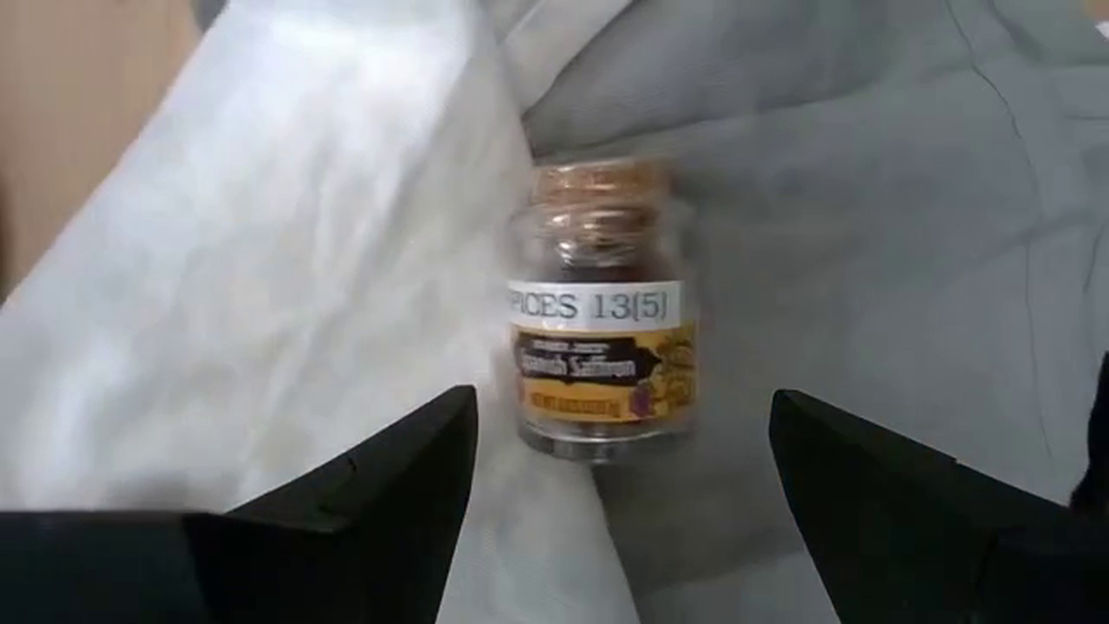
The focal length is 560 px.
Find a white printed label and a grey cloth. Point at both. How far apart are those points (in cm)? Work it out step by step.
White printed label: pixel (636, 305), depth ≈ 11.1 cm
Grey cloth: pixel (879, 129), depth ≈ 14.3 cm
Offset in the image plane ≈ 8.1 cm
Depth offset = 14.3 − 11.1 = 3.2 cm
Straight-line distance = √(offset in the image plane² + depth offset²) = √(8.1² + 3.2²) = 8.7 cm
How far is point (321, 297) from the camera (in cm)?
12.9
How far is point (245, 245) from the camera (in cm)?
12.6
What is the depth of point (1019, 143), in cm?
14.7
